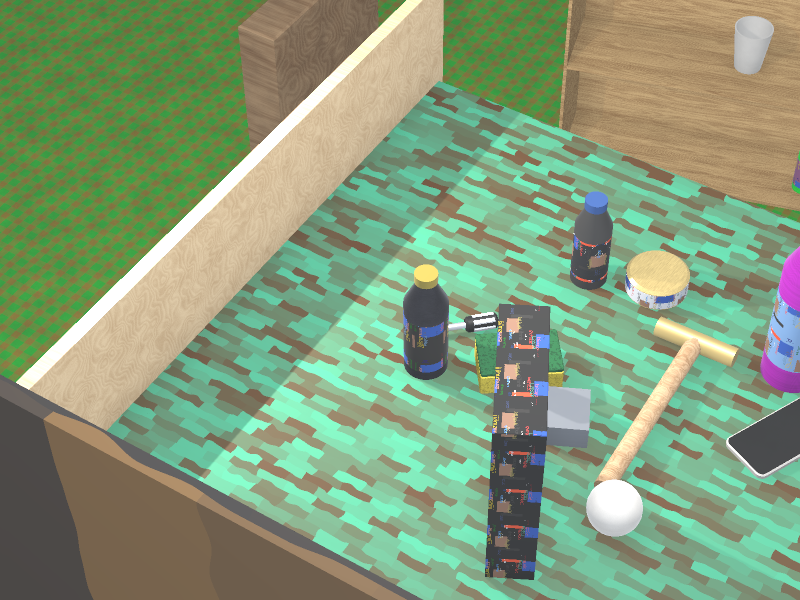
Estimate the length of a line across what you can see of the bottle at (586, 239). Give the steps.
Physical size ≈ 5.0 cm
Endpoints: (573, 238), (610, 242)
Size in the image = √((610 − 573)² + (242 − 238)²) = 37 px
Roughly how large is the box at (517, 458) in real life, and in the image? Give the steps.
Physical size ≈ 32.6 cm
Endpoints: (511, 578), (526, 305)
Size in the image = √((526 − 511)² + (578 − 305)²) = 273 px
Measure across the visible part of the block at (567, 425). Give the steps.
Physical size ≈ 7.4 cm
Endpoints: (567, 446), (569, 388)
Size in the image = √((569 − 567)² + (446 − 388)²) = 58 px
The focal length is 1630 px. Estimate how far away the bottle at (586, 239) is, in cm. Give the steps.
Depth = focal length × physical size ÷ size in the image = 1630 × 5.0 ÷ 37 = 220.3 cm
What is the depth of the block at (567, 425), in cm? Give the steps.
Depth = focal length × physical size ÷ size in the image = 1630 × 7.4 ÷ 58 = 208.0 cm
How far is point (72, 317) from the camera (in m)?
3.431
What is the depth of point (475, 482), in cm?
200.1
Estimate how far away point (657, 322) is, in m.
2.143
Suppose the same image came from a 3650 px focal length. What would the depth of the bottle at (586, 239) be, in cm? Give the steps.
Depth = focal length × physical size ÷ size in the image = 3650 × 5.0 ÷ 37 = 493.2 cm
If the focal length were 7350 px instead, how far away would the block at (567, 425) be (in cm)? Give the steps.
Depth = focal length × physical size ÷ size in the image = 7350 × 7.4 ÷ 58 = 937.8 cm
